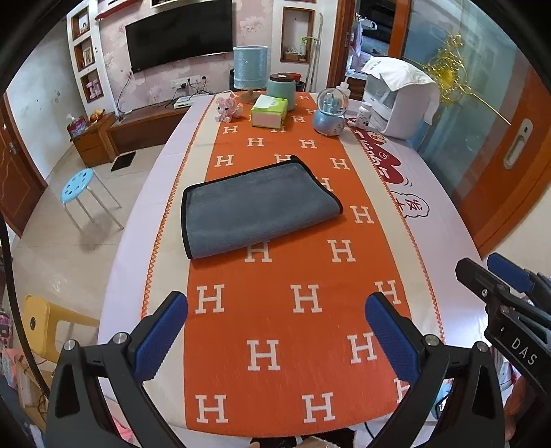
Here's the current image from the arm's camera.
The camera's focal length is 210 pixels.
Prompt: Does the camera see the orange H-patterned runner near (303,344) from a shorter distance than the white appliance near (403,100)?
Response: Yes

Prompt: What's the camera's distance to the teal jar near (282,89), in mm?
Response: 616 mm

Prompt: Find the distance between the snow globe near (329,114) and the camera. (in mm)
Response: 551 mm

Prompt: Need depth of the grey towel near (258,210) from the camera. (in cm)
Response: 39.9 cm

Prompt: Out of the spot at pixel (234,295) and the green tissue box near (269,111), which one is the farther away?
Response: The green tissue box near (269,111)

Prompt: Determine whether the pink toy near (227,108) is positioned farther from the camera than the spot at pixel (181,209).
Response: Yes

